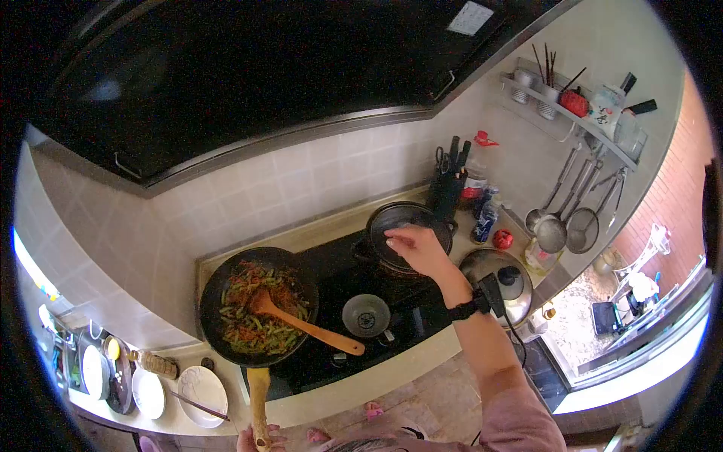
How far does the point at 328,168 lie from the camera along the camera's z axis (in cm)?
67.0

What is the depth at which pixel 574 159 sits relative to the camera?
1.358 ft

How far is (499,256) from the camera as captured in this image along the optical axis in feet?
2.330

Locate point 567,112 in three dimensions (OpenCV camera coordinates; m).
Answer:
(0.554, -0.291, 0.403)

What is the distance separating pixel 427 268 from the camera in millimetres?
352

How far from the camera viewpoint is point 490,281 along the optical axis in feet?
1.002

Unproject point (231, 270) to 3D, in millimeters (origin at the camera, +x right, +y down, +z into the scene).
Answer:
(-390, 149, 577)

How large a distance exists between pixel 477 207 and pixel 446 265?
51.2 cm

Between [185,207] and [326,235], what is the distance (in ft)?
1.447

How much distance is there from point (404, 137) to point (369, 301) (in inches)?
19.71

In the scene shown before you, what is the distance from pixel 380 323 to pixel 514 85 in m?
0.794

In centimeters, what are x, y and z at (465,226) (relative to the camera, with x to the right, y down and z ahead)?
(35.8, 3.0, 78.3)

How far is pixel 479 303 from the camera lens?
308mm

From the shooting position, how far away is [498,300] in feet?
0.970

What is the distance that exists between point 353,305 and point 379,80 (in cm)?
58.7

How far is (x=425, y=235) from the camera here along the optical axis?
0.363 m

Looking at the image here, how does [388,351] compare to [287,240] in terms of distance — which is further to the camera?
[287,240]

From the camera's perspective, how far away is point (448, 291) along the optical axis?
13.23 inches

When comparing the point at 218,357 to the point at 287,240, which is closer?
the point at 218,357

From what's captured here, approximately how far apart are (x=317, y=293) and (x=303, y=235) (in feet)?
0.712
